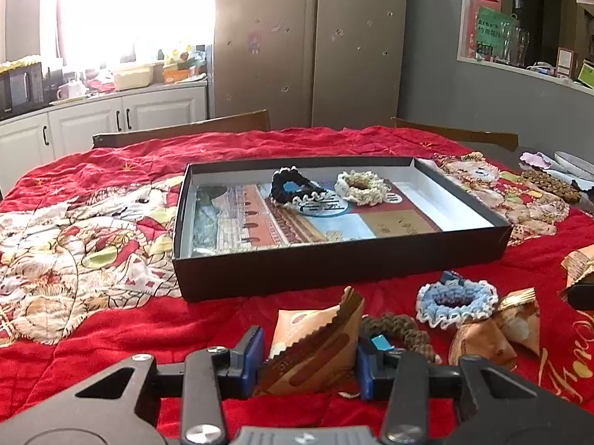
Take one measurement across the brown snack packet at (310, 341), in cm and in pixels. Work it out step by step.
Physical size ≈ 3.1 cm
Opposite edges: (274, 336), (355, 348)
Size in the image = sqrt((355 - 274)^2 + (348 - 336)^2) = 82 px
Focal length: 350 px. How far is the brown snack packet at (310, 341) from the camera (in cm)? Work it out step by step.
Depth = focal length * physical size / size in the image = 350 * 3.1 / 82 = 13.2 cm
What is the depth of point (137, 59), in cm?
166.8
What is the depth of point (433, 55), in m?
1.355
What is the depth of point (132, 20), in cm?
159.1
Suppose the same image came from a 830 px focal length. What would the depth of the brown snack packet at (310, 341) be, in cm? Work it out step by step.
Depth = focal length * physical size / size in the image = 830 * 3.1 / 82 = 31.4 cm
